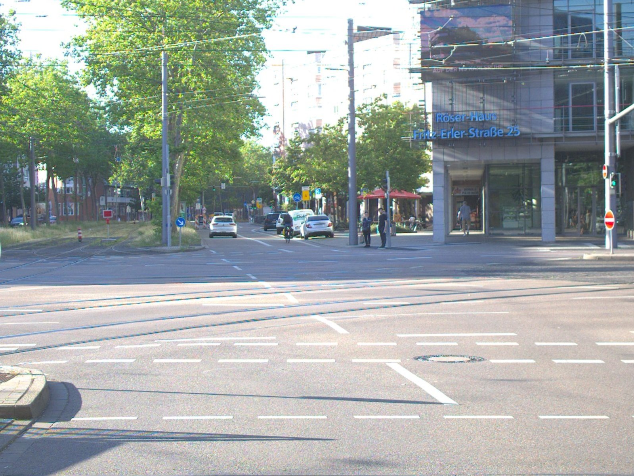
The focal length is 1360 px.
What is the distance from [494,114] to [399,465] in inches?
2168

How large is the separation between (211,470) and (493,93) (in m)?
57.1

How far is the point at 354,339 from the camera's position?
55.1 feet

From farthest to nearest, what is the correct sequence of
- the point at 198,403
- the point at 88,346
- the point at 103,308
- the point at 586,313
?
the point at 103,308 → the point at 586,313 → the point at 88,346 → the point at 198,403

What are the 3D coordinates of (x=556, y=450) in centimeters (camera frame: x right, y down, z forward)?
(157, 138, 898)

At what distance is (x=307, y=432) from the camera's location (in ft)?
31.7

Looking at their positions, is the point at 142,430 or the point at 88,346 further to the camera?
the point at 88,346

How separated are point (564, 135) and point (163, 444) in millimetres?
54681

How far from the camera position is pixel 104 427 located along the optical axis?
32.5 feet

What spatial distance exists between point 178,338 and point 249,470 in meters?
9.17

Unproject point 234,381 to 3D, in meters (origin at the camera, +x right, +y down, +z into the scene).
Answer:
(-0.77, 1.33, 12.65)

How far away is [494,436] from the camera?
9419 millimetres

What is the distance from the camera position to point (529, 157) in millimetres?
63400

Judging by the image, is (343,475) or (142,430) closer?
(343,475)

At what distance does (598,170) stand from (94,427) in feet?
198

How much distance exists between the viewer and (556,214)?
62.9 m

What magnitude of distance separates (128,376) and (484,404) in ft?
12.0

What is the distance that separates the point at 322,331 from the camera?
1788 centimetres

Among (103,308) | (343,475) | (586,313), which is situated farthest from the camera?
(103,308)

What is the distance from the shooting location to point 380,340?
1671cm

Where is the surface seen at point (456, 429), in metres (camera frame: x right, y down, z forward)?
(1.01, 1.37, 9.84)

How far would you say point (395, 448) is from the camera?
897cm

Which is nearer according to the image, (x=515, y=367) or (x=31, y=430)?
(x=31, y=430)
